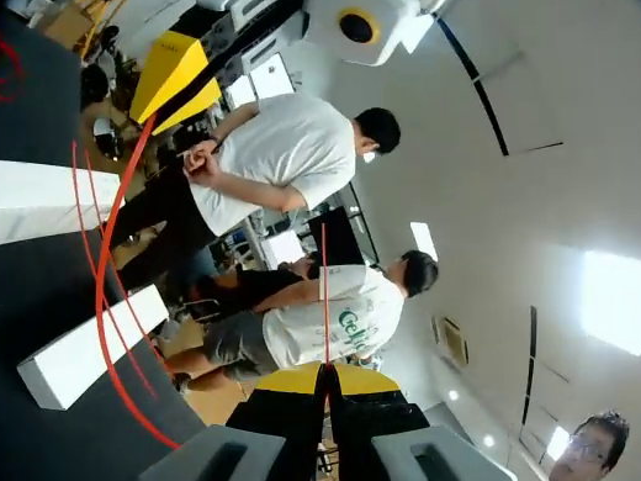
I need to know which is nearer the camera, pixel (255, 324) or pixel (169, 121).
pixel (169, 121)
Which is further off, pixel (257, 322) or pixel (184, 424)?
pixel (257, 322)
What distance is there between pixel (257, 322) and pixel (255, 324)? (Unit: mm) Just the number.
13
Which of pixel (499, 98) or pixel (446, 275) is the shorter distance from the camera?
pixel (499, 98)
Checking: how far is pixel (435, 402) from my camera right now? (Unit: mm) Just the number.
4574
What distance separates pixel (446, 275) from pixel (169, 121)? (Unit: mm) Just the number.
3580
